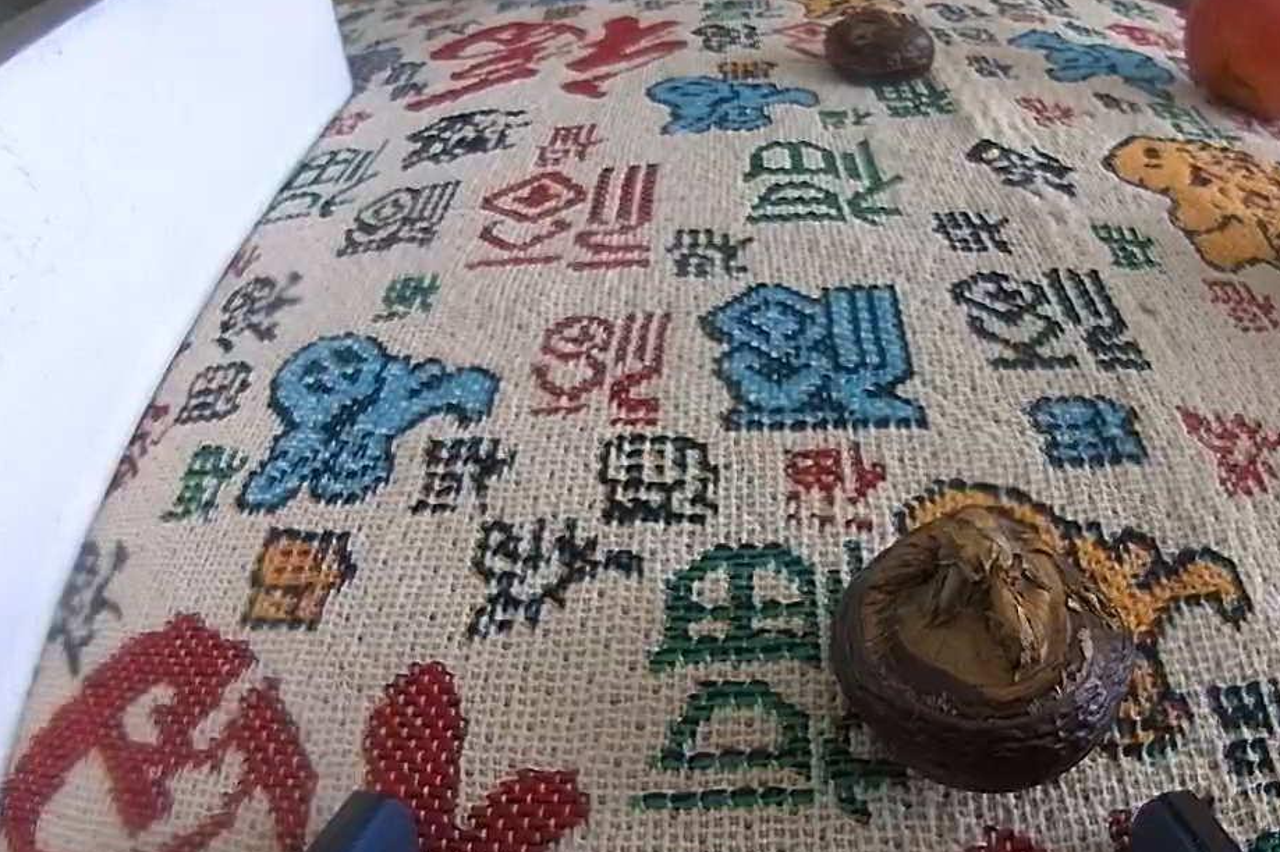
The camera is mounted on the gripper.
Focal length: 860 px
Grasp planning: width of the dark brown wrinkled fruit at (988, 668)? Roughly is fine.
A grasp on the dark brown wrinkled fruit at (988, 668) requires a jaw opening of about 38mm.
How far from the red apple at (1259, 46) is the dark brown wrinkled fruit at (988, 668)? Roughly is fine.
Going straight from the dark brown wrinkled fruit at (988, 668) to the red apple at (1259, 46) covers 306mm.
